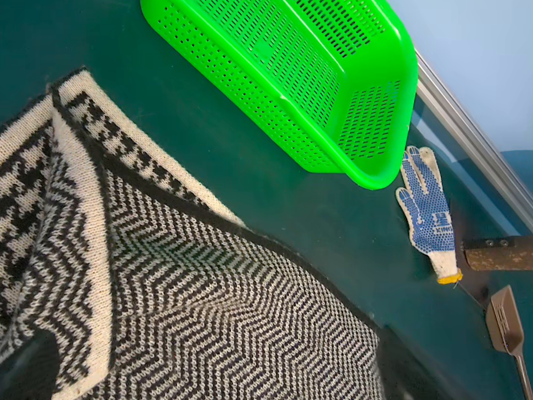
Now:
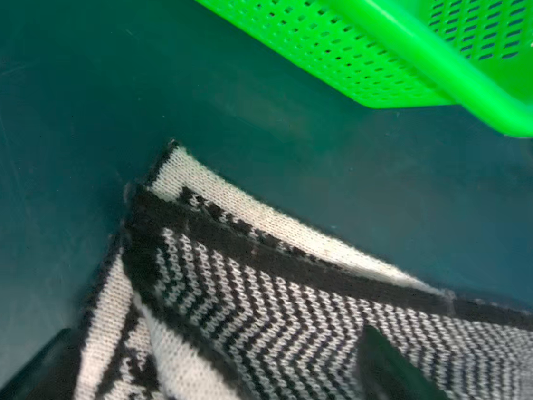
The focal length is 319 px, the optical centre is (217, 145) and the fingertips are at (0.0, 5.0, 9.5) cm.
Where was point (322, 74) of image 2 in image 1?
[287, 150]
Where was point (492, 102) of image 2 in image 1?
[353, 171]
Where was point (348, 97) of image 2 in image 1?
[297, 163]
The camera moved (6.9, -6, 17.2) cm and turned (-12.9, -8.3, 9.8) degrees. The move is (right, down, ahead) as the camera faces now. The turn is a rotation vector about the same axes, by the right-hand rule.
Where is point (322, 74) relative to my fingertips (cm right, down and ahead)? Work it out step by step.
Match in image 1: (287, 150)
Lens distortion: small, but non-square pixels can throw off triangulation
Depth: about 19.9 cm
Right of the camera: about 6.5 cm
Down from the camera: about -4.1 cm
From the fingertips = (right, down, depth) - fingertips = (6.5, -4.1, 19.9) - (0.0, 5.0, 9.5) = (6.5, -9.1, 10.4) cm
Is that point where the fingertips would close? no
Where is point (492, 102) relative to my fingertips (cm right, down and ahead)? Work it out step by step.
Match in image 1: (353, 171)
Lens distortion: small
Corrected for the turn = (353, 171) rotated by (12.9, 8.3, -9.8) degrees = (411, 68)
Shift in x = 411 - 492 = -81 px
Pixels from centre = 411 - 217 = 194 px
Depth = (focal length * move right - pixels from centre * move ahead) / shift = (319 * 6.9 - 194 * 17.2) / (-81) = (2201.1 - 3336.8) / (-81) = -1135.7 / (-81) = 14.0 cm
Right of the camera = (x - centre x) * depth / focal length = (492 - 217) * 14.0 / 319 = 12.1 cm
Down from the camera = (y - centre y) * depth / focal length = (102 - 145) * 14.0 / 319 = -1.9 cm
From the fingertips = (right, down, depth) - fingertips = (12.1, -1.9, 14.0) - (0.0, 5.0, 9.5) = (12.1, -6.9, 4.5) cm
Is that point where the fingertips would close? no
